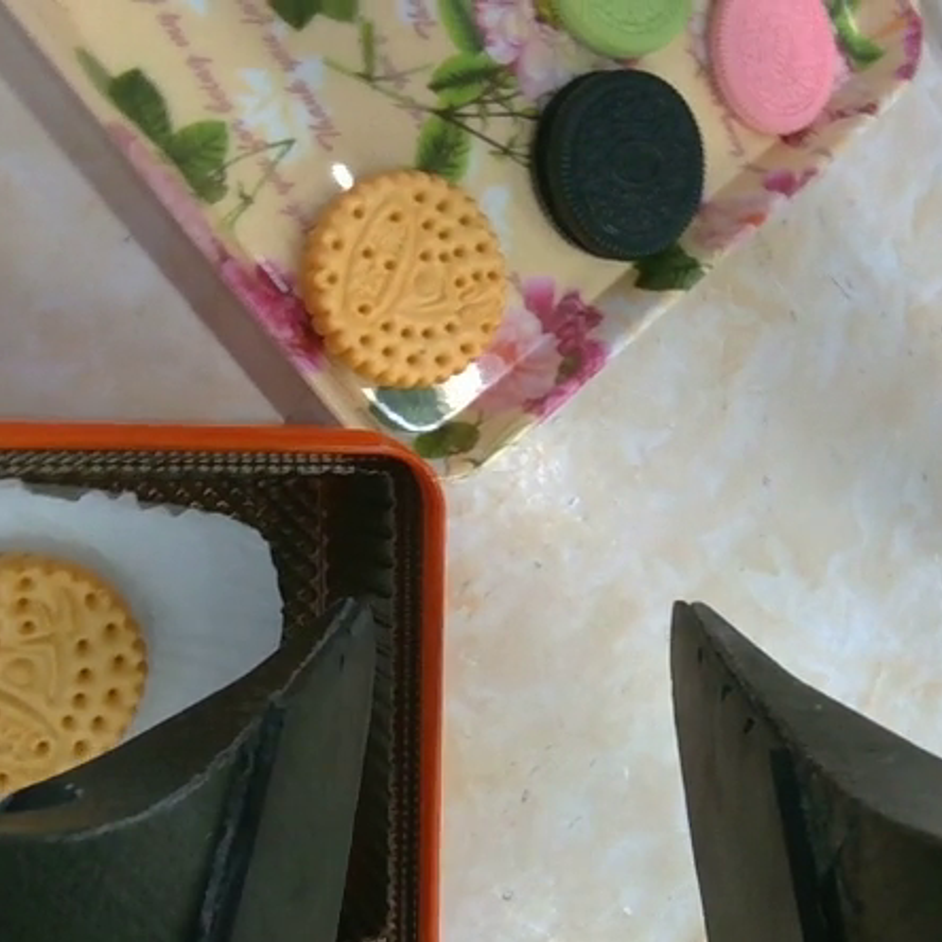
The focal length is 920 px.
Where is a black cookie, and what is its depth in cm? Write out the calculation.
Pixel: (620, 147)
Edge pixels: (618, 71), (618, 259)
Apparent span = 259 - 71 = 188 px
Actual span: about 4.6 cm
Distance = focal length * actual span / apparent span = 920 * 4.6 / 188 = 22.5 cm
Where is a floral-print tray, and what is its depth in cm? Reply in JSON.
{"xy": [257, 96], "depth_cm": 19.8}
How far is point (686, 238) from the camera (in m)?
0.25
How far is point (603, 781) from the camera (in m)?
0.27
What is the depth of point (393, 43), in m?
0.21
